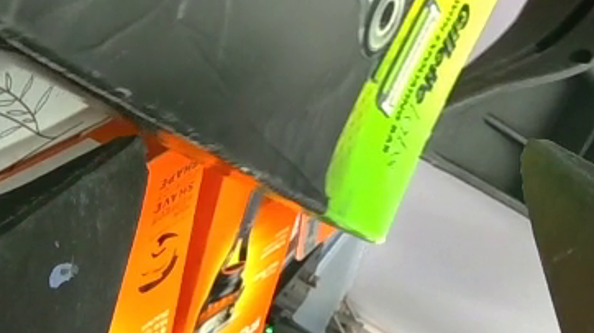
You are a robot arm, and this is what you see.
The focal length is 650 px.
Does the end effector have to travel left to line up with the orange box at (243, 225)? yes
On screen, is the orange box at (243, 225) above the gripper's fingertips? no
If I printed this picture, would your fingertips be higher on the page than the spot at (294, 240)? yes
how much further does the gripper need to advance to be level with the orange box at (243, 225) 53 mm
